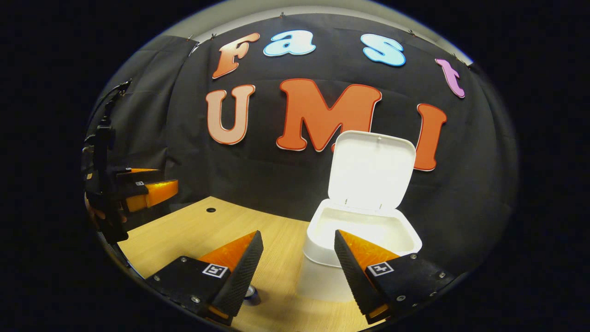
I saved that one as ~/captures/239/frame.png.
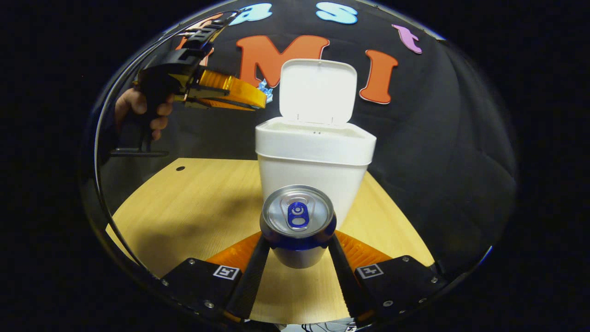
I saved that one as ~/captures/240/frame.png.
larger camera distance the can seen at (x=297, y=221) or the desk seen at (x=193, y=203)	desk
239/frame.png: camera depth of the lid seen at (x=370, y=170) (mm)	280
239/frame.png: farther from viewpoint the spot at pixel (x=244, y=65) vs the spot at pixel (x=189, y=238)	spot at pixel (x=244, y=65)
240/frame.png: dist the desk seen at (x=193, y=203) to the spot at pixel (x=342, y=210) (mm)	440
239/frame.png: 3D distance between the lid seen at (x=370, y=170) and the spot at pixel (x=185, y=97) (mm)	966
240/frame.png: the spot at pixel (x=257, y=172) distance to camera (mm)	601
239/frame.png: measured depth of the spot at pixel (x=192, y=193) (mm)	722
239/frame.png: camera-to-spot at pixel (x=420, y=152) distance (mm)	394
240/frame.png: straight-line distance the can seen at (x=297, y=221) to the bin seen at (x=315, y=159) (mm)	122
